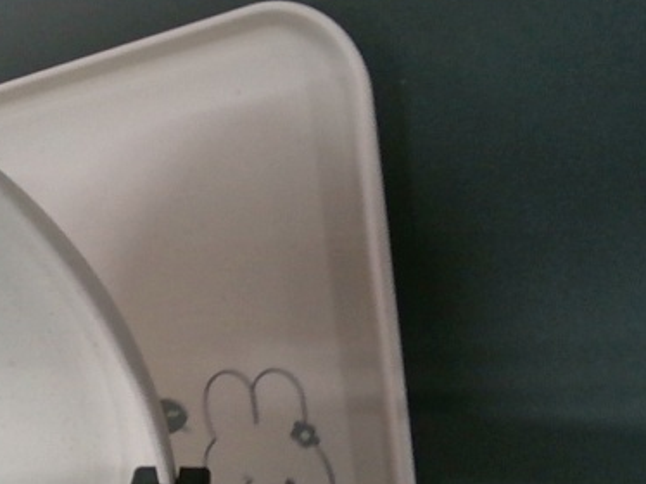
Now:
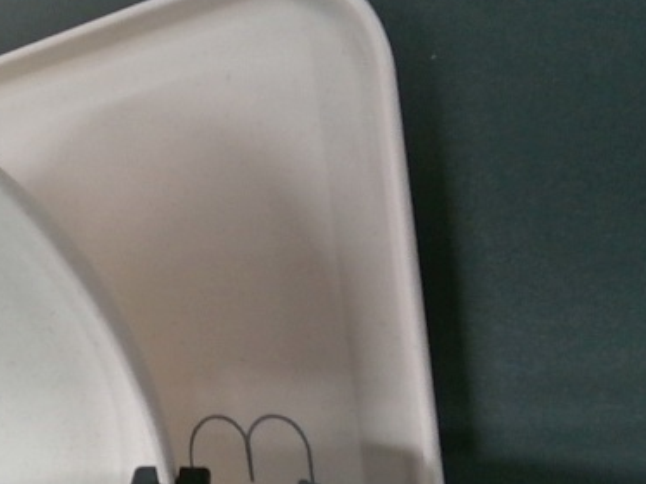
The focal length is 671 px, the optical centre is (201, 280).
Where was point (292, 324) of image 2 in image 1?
[285, 303]
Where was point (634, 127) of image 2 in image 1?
[561, 143]
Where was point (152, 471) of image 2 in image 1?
on the gripper
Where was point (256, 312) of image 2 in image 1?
[254, 293]
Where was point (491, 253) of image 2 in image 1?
[448, 244]
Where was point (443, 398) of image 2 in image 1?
[408, 364]
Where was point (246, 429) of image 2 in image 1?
[244, 393]
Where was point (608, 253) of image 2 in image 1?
[540, 245]
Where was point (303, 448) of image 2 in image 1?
[293, 408]
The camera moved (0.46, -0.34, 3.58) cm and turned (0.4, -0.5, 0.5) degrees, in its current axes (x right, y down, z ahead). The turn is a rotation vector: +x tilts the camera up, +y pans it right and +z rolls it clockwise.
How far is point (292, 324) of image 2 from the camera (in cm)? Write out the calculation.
In image 1: (285, 303)
Lens distortion: small
With the camera's turn undone = (285, 303) rotated by (-0.4, 0.5, -0.5) degrees = (291, 307)
Disparity in y = 307 - 324 = -17 px
Pixels from centre = 307 - 280 = 27 px
Depth = (focal length * move down - pixels from centre * move ahead) / disparity = (671 * (-0.34) - 27 * 3.58) / (-17) = (-228.14 - 96.66) / (-17) = -324.8 / (-17) = 19.1 cm
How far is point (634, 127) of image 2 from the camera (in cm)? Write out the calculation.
In image 1: (561, 143)
Lens distortion: small
With the camera's turn undone = (561, 143) rotated by (-0.4, 0.5, -0.5) degrees = (567, 144)
Disparity in x = 567 - 634 = -67 px
Pixels from centre = 567 - 201 = 366 px
Depth = (focal length * move right - pixels from centre * move ahead) / disparity = (671 * 0.46 - 366 * 3.58) / (-67) = (308.66 - 1310.28) / (-67) = -1001.62 / (-67) = 14.9 cm
